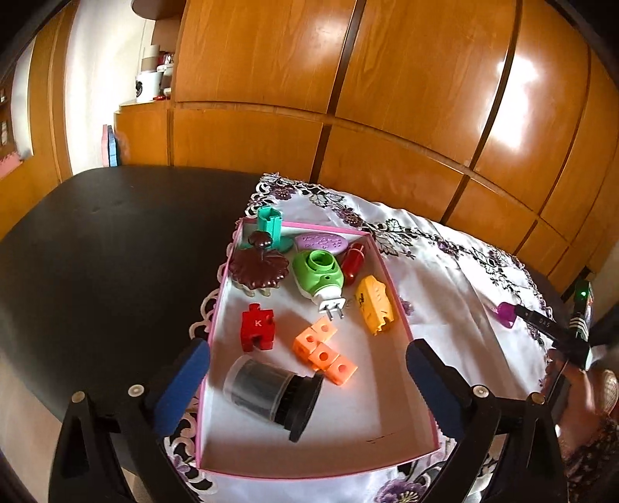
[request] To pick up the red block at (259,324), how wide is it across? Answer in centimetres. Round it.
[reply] 3 centimetres
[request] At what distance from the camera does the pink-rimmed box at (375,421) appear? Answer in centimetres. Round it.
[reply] 18 centimetres
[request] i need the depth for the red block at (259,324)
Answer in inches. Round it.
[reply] 8 inches
